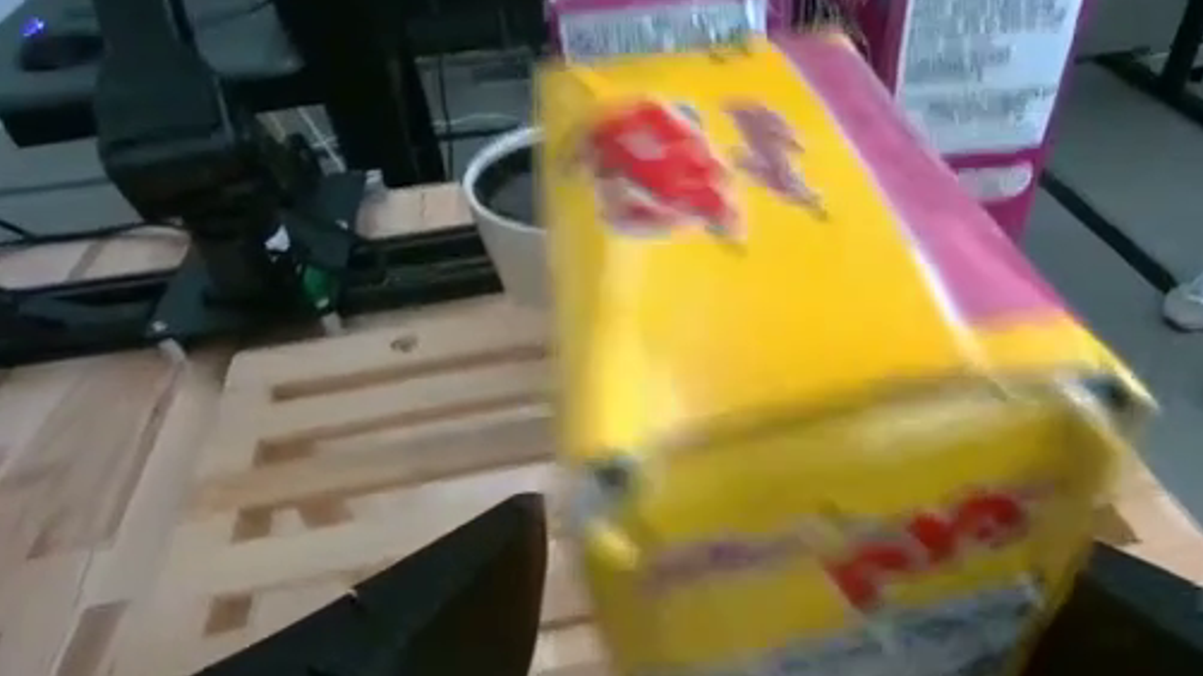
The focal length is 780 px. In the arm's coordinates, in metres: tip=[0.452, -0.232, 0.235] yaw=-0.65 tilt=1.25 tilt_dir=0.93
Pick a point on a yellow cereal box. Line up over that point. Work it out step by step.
Yellow cereal box: at (844, 403)
Going straight down, the gripper lands at: (761, 523)
Error right in the image ≈ 0.001 m
Error up in the image ≈ -0.033 m, ignoring height (the point only appears above the landing spot because of the viewpoint)
Image right, in the arm's axes = (cos(yaw), sin(yaw)) = (cos(-0.65), sin(-0.65)) = (0.796, -0.605)
Image up, in the arm's axes = (-sin(yaw), cos(yaw)) = (0.605, 0.796)
Move = error right · image right + error up · image up = 0.001 · (0.796, -0.605) + (-0.033) · (0.605, 0.796) = (-0.019, -0.027) m
New position = tip + move = (0.452, -0.232) + (-0.019, -0.027) = (0.433, -0.259) m
Length of the move = √((-0.019)² + (-0.027)²) = 0.033 m
Lined up already (within 0.02 m)? 0.033 ≥ 0.02, so no
